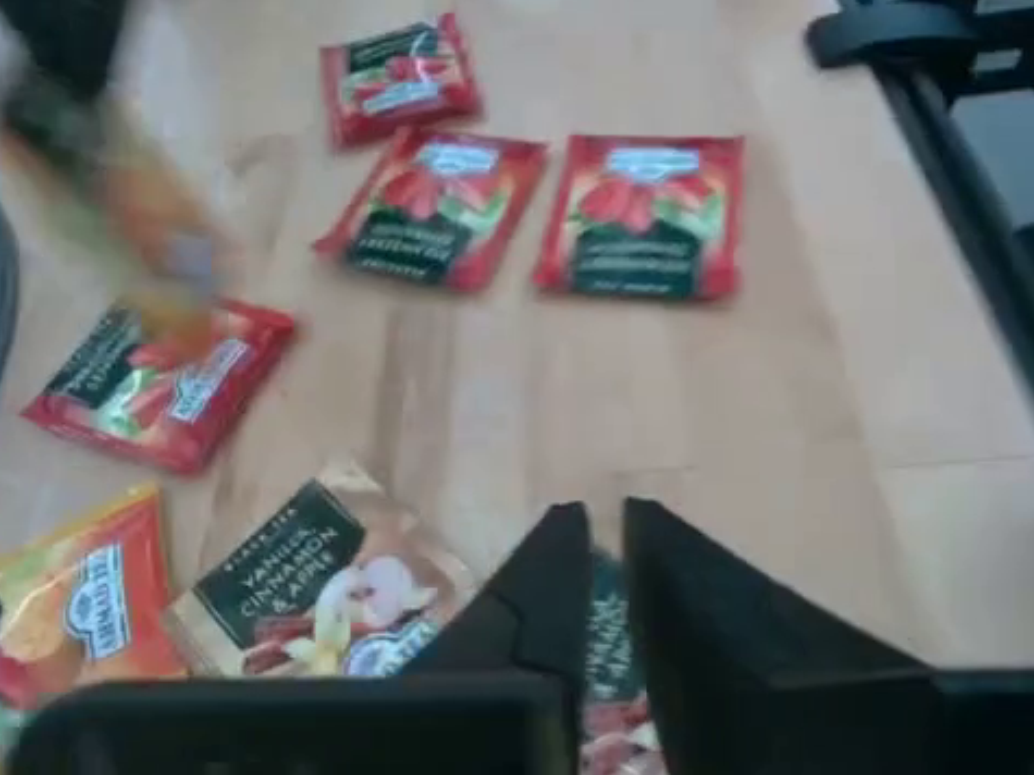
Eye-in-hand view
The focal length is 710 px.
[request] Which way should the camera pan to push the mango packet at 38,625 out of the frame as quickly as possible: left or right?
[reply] right
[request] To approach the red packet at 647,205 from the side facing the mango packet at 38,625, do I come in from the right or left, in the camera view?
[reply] left
